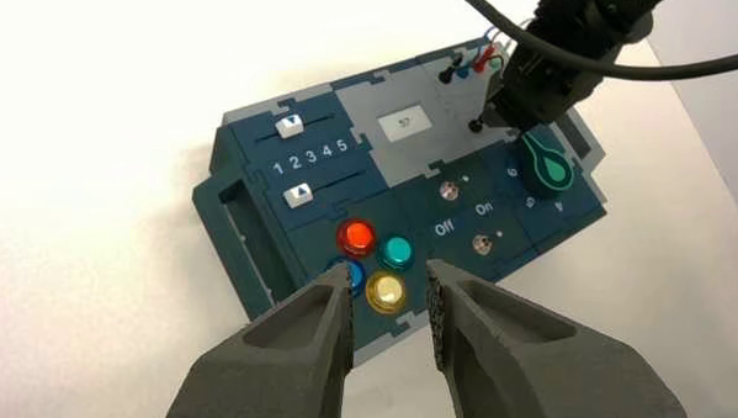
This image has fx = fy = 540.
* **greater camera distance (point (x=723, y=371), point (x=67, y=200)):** Point (x=723, y=371).
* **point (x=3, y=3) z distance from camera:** 479 millimeters.
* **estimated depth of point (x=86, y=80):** 479 millimeters.
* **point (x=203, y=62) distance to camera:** 530 millimeters.
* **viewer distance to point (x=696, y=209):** 694 millimeters.
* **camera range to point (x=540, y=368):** 80 millimeters.
